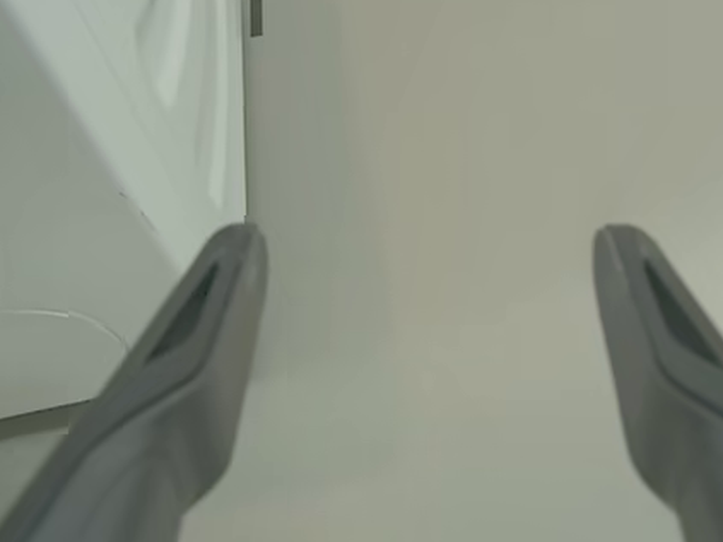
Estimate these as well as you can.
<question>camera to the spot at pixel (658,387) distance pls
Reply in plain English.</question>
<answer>0.09 metres or so.</answer>
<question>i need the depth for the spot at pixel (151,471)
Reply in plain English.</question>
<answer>0.08 metres.</answer>
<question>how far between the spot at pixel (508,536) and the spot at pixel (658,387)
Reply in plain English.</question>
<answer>About 0.43 metres apart.</answer>
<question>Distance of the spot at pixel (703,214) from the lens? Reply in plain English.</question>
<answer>Maybe 0.59 metres.</answer>
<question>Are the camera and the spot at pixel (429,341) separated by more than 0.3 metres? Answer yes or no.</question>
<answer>yes</answer>
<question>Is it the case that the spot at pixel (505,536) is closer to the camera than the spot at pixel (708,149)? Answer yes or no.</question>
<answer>yes</answer>
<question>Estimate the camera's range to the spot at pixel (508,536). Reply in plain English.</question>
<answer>Roughly 0.49 metres.</answer>
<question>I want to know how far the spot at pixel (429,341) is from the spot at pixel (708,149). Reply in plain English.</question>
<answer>I'd say 0.27 metres.</answer>
